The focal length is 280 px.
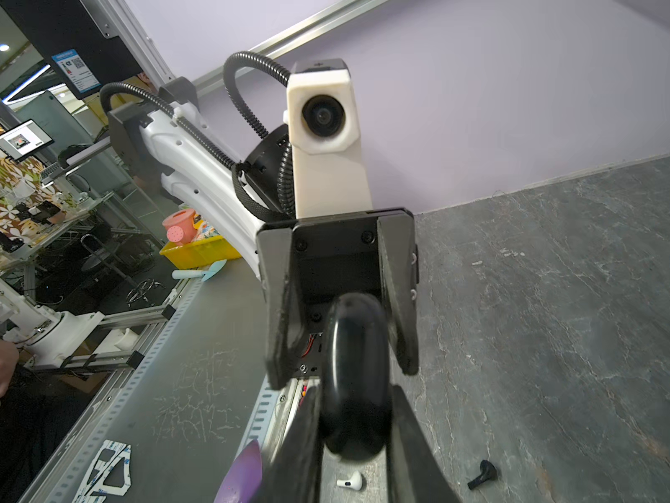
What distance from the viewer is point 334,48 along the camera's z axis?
1.647 feet

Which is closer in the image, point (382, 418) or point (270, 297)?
point (382, 418)

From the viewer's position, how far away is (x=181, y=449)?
47.5cm

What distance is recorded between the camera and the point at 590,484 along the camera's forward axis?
251 mm

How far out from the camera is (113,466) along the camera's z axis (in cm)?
51.1

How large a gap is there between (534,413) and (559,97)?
489 millimetres

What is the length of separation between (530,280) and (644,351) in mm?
138

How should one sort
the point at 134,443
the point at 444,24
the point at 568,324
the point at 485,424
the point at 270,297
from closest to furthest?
the point at 270,297, the point at 485,424, the point at 568,324, the point at 444,24, the point at 134,443

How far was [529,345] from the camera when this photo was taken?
349 mm

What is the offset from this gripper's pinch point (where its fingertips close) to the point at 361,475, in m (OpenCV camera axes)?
(0.027, 0.196, 0.240)

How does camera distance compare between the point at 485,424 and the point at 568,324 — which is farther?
the point at 568,324

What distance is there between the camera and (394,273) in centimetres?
13.0

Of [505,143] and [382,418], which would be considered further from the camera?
[505,143]

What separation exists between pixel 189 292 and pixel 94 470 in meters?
0.380

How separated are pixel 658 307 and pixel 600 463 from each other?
19.2cm

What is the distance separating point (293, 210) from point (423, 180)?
48.2cm

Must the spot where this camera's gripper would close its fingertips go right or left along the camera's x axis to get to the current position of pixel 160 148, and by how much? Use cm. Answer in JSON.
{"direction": "left", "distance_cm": 20.4}

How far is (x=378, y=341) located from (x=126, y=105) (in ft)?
1.314

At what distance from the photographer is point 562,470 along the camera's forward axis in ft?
0.869

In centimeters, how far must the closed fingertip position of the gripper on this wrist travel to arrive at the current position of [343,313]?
3.2

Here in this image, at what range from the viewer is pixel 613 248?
15.10 inches

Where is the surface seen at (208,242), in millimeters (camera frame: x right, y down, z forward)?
(-347, -24, 804)

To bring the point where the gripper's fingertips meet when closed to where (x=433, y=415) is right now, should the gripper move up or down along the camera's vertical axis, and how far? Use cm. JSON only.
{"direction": "down", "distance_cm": 14.0}

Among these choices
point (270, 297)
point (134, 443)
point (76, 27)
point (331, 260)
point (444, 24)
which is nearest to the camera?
point (270, 297)

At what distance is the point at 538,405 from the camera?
30.5 cm

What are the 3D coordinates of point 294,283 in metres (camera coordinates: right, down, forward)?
(-0.021, 0.016, 0.156)

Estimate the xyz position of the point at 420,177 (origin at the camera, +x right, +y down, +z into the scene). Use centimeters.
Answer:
(19.1, -15.3, 60.8)
